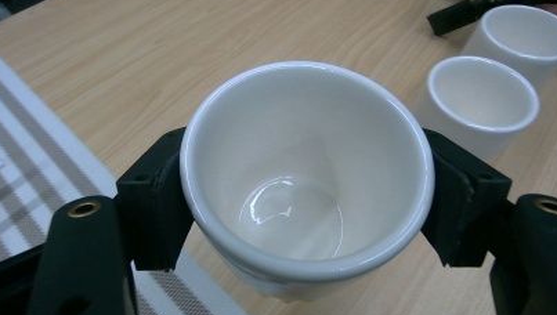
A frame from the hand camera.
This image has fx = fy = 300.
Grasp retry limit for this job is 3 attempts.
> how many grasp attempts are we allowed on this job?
The limit is 3 attempts.
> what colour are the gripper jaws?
Black or very dark
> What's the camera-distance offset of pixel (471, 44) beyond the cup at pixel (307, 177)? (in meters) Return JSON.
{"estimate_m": 0.096}
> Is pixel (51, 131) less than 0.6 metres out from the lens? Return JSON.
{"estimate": true}
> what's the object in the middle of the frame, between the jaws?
It's an empty white cup.
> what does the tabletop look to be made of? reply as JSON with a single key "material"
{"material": "wood or wood-look laminate"}
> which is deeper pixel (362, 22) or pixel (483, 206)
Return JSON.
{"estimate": "pixel (362, 22)"}
